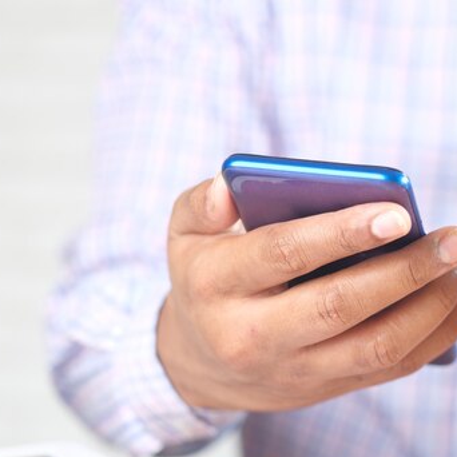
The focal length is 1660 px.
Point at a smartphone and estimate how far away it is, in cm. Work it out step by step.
Location: (318, 197)
Edges: (222, 167), (422, 234)
Span in the image = √((422 − 222)² + (234 − 167)²) = 211 px
Actual span ≈ 8.0 cm
Distance = focal length × actual span ÷ span in the image = 1660 × 8.0 ÷ 211 = 62.9 cm
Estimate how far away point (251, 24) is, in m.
0.94
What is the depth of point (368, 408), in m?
0.94
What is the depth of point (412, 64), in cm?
93.8
